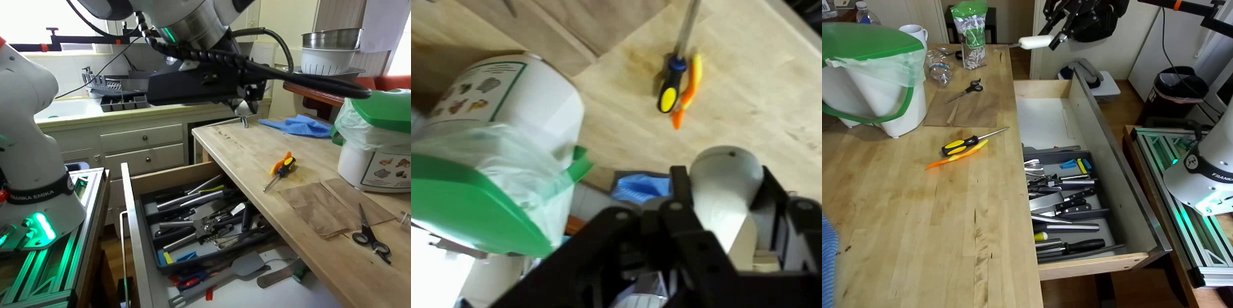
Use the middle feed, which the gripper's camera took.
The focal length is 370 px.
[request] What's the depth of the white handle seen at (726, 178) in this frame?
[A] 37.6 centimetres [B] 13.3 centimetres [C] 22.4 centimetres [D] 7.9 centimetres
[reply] [B] 13.3 centimetres
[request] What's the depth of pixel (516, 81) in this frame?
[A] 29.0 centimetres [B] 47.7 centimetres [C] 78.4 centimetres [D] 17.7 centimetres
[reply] [B] 47.7 centimetres
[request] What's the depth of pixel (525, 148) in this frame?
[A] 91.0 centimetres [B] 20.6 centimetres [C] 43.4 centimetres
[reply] [C] 43.4 centimetres
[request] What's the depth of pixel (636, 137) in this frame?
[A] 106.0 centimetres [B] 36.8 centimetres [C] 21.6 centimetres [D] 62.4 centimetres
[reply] [D] 62.4 centimetres
